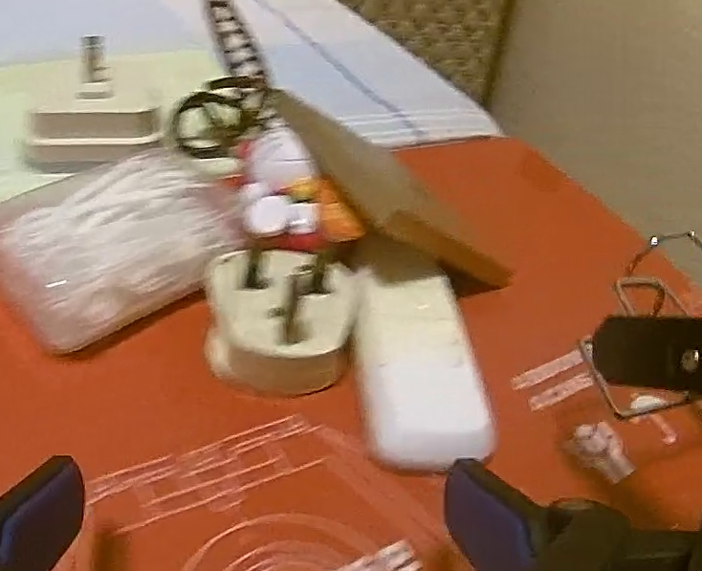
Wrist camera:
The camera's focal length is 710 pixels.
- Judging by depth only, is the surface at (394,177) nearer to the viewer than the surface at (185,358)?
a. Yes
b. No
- b
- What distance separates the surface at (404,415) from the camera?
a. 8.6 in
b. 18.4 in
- a
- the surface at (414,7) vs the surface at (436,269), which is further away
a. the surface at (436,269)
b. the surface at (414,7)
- b
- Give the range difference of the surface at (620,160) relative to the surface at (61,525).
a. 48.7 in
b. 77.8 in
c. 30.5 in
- c
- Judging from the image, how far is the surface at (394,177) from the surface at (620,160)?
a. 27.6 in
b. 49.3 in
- a
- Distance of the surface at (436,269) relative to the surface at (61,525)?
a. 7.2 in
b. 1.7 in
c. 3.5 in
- a
